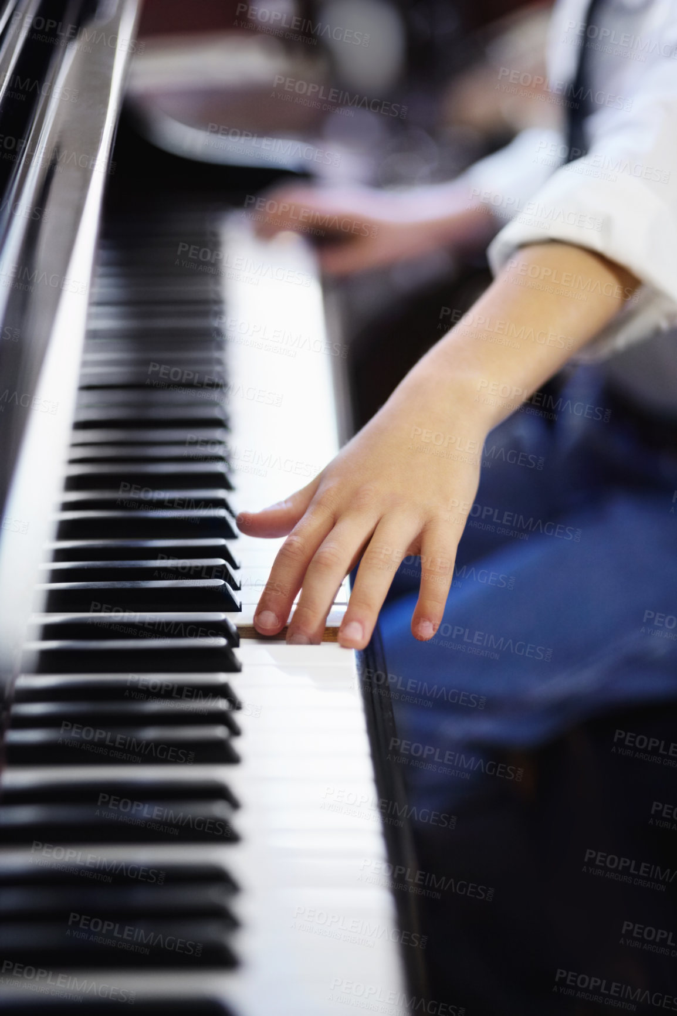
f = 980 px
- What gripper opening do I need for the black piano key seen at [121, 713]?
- 0.9 centimetres.
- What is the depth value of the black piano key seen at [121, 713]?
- 41.4 centimetres.
